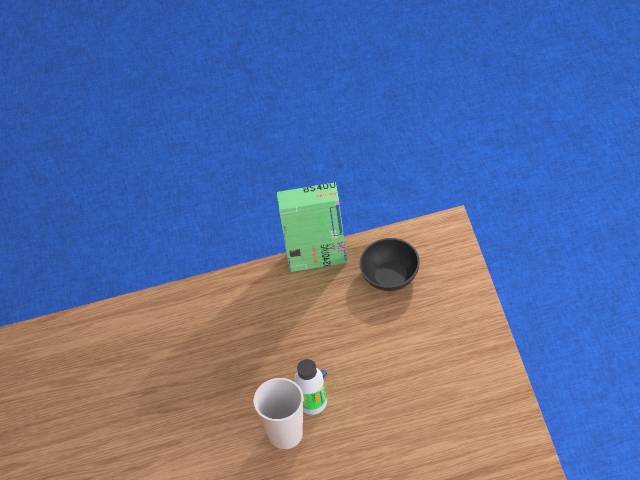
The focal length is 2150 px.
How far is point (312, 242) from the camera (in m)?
3.486
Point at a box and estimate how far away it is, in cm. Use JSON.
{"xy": [312, 227], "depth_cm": 345.3}
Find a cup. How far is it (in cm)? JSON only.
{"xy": [281, 411], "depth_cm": 336.3}
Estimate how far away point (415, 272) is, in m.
3.477
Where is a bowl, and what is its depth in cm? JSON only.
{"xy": [389, 264], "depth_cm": 353.2}
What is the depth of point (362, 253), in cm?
350.7
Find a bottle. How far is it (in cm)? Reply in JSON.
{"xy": [311, 387], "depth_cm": 332.4}
